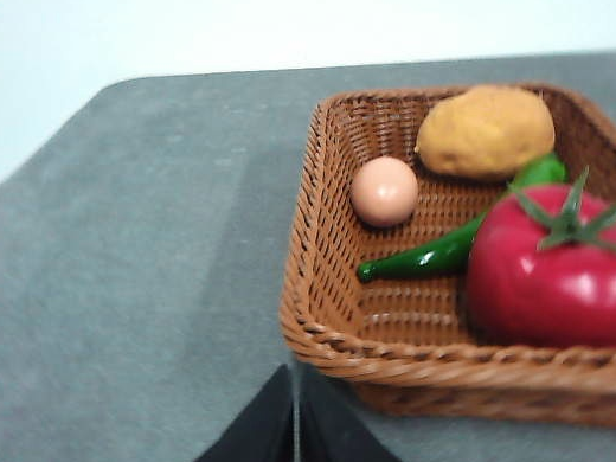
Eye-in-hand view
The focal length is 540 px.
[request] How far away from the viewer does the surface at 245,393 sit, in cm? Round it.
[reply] 26cm.
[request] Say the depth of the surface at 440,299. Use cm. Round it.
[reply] The surface at 440,299 sits about 30cm away.
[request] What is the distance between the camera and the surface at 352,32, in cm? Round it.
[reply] Close to 68cm.
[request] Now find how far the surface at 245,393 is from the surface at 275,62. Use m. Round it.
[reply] Estimated: 0.53m.
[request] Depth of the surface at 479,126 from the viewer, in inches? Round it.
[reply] Close to 14in.
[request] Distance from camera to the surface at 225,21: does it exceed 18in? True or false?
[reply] True
